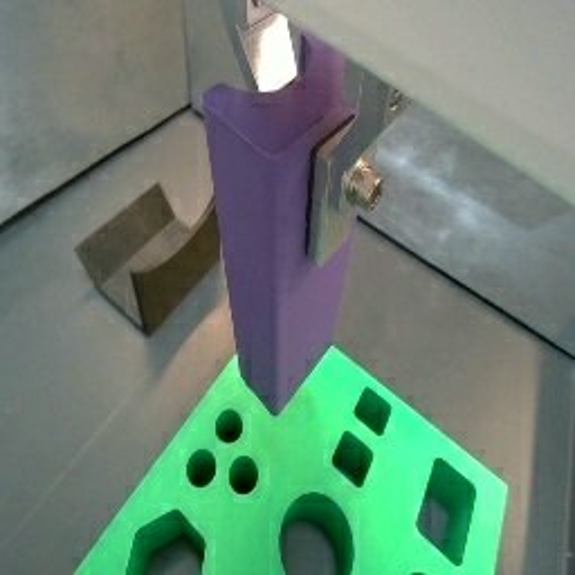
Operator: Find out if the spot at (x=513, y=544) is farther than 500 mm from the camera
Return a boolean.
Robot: False
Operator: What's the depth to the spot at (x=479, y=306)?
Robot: Looks like 441 mm.
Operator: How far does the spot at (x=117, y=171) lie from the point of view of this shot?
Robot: Looks like 507 mm.
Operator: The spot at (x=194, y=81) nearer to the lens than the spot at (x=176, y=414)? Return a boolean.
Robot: False
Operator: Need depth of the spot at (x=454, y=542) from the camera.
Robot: Looks like 270 mm.
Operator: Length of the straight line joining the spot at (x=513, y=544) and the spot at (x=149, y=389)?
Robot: Somewhere around 345 mm.
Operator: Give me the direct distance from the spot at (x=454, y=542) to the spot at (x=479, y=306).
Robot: roughly 244 mm
